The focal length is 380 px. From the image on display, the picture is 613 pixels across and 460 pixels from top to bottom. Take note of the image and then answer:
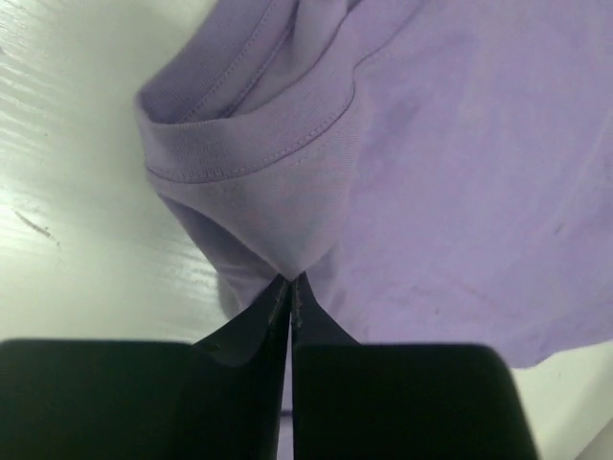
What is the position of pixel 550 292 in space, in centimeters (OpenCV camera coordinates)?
(21.0, 5.1, 32.1)

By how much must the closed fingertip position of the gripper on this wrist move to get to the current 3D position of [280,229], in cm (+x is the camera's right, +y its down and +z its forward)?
(-0.4, -1.8, 0.2)

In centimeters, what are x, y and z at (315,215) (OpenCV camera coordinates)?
(0.4, -0.8, 15.8)

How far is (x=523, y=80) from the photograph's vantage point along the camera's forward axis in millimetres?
199

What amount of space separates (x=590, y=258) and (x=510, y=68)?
21.7 centimetres

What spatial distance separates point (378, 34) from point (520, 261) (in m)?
0.21

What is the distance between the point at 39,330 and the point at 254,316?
0.11 metres

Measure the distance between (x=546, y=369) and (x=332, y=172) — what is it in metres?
0.42

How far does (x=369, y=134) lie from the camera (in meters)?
0.17

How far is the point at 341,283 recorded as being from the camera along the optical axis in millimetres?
206

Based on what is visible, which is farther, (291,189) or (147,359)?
(291,189)

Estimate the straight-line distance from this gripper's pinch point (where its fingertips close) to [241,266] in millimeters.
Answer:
26

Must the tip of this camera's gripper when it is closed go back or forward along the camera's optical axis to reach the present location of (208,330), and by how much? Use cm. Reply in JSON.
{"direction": "forward", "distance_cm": 4.1}

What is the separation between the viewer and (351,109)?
0.491 ft

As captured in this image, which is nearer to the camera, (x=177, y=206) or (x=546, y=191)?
(x=177, y=206)

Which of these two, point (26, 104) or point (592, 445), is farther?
point (592, 445)

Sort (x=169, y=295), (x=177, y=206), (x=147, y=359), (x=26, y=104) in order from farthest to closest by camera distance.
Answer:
1. (x=169, y=295)
2. (x=177, y=206)
3. (x=26, y=104)
4. (x=147, y=359)

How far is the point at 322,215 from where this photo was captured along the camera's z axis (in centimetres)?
16.0

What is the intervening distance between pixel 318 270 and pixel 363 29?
4.29 inches

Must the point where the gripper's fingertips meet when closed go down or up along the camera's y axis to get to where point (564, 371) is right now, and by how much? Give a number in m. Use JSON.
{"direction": "down", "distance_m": 0.153}

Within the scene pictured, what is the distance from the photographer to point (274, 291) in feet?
0.39

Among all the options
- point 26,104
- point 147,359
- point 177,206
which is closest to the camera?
point 147,359

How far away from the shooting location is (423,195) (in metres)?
0.20

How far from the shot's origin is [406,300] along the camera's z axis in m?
0.24

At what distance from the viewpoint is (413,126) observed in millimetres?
180

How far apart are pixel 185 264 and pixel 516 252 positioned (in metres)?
0.23

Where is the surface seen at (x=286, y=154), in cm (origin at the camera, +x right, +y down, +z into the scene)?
(-0.7, -3.0, 14.2)
